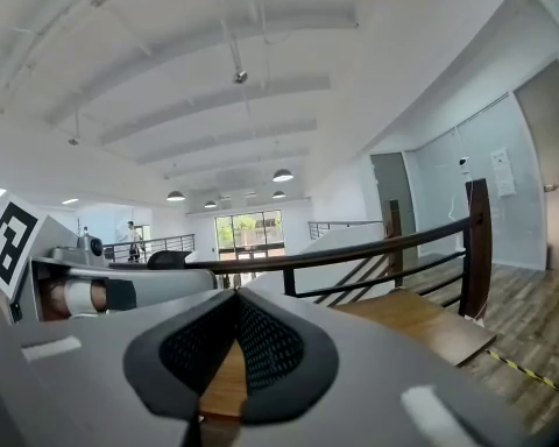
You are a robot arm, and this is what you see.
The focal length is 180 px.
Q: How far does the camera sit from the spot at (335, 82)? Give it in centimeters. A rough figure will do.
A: ~293 centimeters
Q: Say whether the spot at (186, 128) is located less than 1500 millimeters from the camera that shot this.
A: No
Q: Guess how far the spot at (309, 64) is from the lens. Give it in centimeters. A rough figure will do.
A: ~255 centimeters
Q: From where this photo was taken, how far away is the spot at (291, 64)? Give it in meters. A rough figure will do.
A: ~2.50 meters
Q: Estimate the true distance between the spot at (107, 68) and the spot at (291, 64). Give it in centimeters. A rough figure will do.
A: ~318 centimeters
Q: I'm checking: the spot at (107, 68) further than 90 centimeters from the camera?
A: Yes
